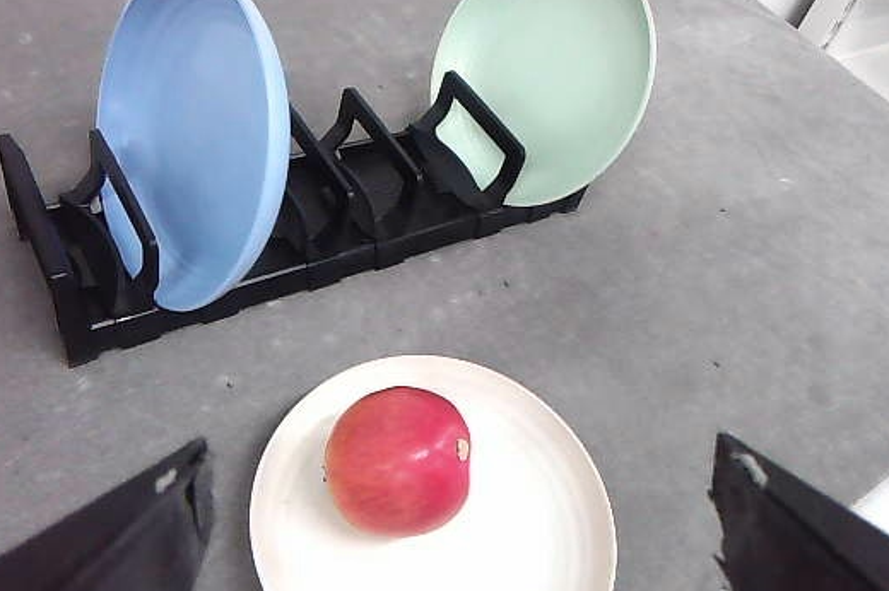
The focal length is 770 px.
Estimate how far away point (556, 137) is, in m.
0.607
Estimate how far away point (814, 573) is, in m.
0.095
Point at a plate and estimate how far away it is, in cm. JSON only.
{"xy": [529, 586], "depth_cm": 43.3}
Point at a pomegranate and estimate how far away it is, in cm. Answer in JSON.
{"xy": [395, 458], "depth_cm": 39.3}
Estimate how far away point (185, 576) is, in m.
0.113
